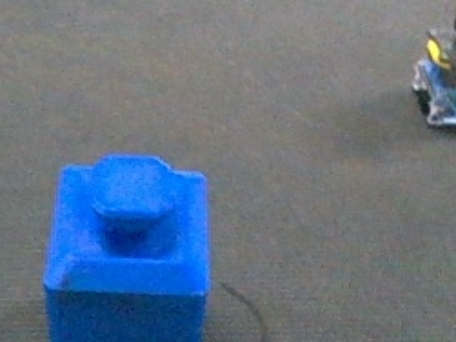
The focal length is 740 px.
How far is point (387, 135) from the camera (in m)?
0.357
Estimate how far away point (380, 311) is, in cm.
28.5
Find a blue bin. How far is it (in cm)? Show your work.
Location: (129, 277)
Edges: (44, 278), (209, 278)
Size in pixels = 209 - 44 = 165 px
Actual size ~ 4.5 cm
Depth = focal length * actual size / size in pixels = 740 * 4.5 / 165 = 20.2 cm
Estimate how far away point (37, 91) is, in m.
0.357
